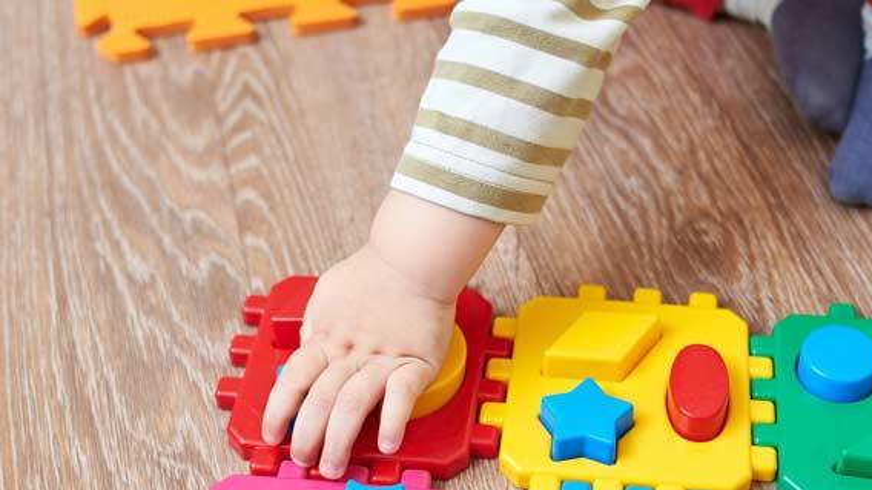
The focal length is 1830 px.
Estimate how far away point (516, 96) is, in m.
0.683
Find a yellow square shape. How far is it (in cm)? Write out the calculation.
Position in the image: (634, 387)
Edge pixels: (484, 406), (748, 412)
Span in pixels = √((748 − 484)² + (412 − 406)²) = 264 px
Real span ≈ 10.2 cm
Depth = focal length × real span ÷ span in pixels = 1830 × 10.2 ÷ 264 = 70.7 cm
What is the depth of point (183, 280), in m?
0.777
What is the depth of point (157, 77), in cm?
87.9
